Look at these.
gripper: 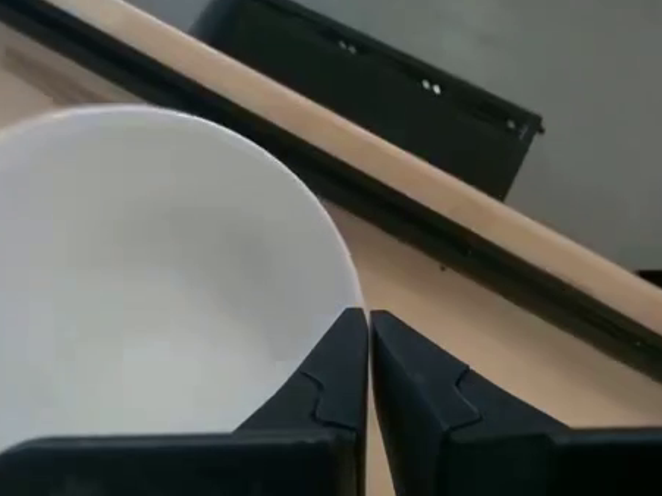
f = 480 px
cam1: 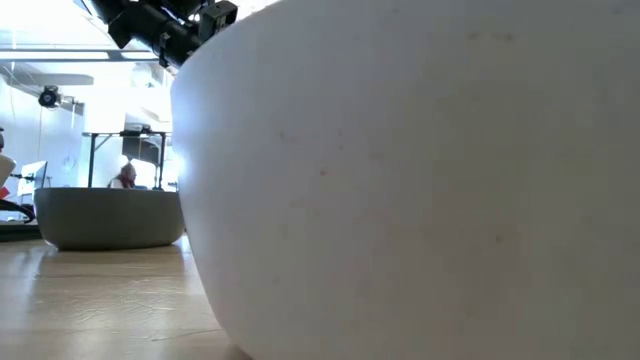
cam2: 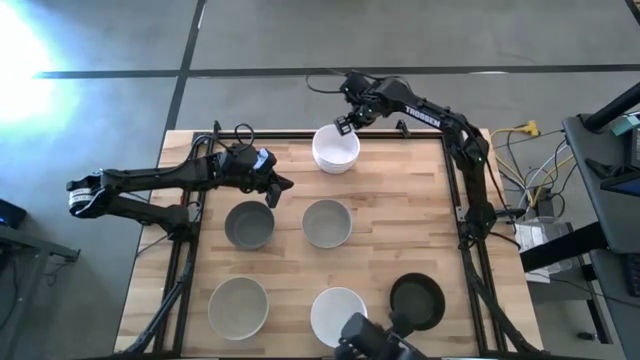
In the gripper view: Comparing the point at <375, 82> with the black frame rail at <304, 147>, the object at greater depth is the point at <375, 82>.
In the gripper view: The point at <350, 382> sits 2.8 inches from the camera.
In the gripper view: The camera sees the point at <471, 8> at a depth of 41.3 inches.
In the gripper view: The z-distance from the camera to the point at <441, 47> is 41.2 inches.
